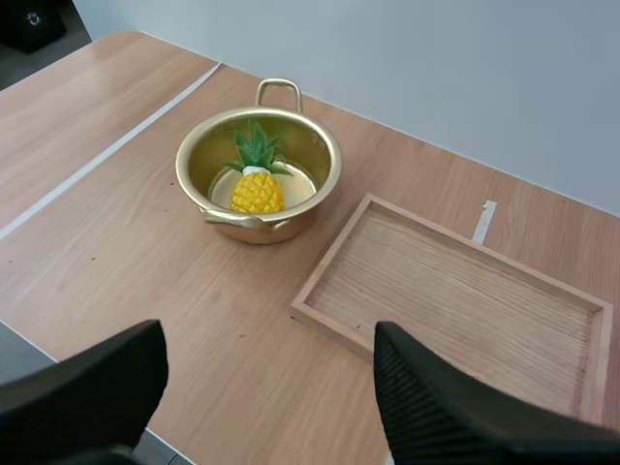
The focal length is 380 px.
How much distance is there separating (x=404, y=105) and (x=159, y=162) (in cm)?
32.1

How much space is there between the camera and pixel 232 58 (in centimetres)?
58.0

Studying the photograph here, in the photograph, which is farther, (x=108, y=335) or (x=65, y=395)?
(x=108, y=335)

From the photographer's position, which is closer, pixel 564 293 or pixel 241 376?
pixel 241 376

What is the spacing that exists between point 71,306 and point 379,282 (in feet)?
0.973

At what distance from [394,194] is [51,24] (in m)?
2.151

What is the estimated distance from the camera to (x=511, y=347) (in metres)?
0.340

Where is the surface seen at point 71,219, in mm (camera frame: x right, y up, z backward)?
(-266, 19, -411)

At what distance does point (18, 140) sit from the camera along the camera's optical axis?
0.476 m

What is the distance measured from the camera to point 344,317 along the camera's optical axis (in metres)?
0.350

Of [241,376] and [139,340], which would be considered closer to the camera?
[139,340]

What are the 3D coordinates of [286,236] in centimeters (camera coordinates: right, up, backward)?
(-2.7, -0.1, -39.2)

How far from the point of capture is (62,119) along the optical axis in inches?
19.80

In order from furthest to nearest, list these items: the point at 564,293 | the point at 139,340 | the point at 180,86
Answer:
the point at 180,86
the point at 564,293
the point at 139,340

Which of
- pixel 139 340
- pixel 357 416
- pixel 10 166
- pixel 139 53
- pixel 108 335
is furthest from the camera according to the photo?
pixel 139 53

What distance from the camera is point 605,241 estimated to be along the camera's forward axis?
0.424 meters

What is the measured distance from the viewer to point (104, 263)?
1.252 feet

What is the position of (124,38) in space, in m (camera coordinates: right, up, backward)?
(-0.315, 0.333, -0.624)

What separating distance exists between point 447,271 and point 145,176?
0.362 meters

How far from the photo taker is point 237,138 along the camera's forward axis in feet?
1.403

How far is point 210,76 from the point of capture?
57.4 cm

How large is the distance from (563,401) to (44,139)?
641 mm

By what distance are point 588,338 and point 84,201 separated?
54.1 centimetres
